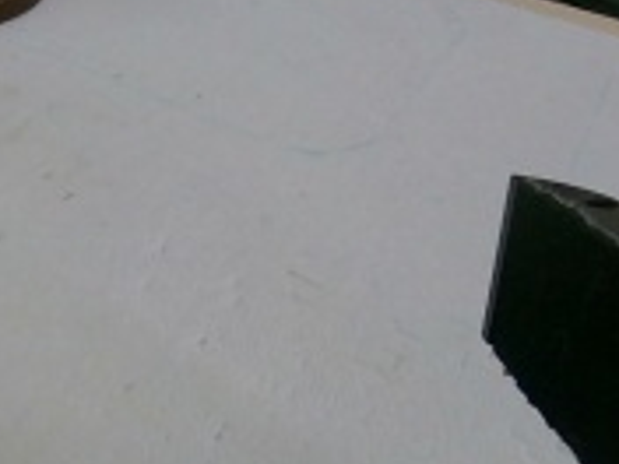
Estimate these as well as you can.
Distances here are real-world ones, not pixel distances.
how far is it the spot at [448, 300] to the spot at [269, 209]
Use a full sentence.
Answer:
The spot at [448, 300] and the spot at [269, 209] sit about 2.7 inches from each other.
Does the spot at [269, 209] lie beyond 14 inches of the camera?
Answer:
No
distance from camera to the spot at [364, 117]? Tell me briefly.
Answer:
The camera depth at the spot at [364, 117] is 13.2 inches.
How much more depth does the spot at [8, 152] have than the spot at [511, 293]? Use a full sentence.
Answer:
Measured from the camera, the spot at [8, 152] sits behind the spot at [511, 293] by 6.5 inches.
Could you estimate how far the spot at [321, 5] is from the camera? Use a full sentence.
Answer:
Seen from the camera, the spot at [321, 5] lies at a depth of 16.4 inches.
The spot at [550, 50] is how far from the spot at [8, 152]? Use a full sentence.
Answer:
The spot at [8, 152] and the spot at [550, 50] sit about 10.6 inches from each other.
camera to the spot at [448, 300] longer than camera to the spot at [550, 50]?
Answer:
No
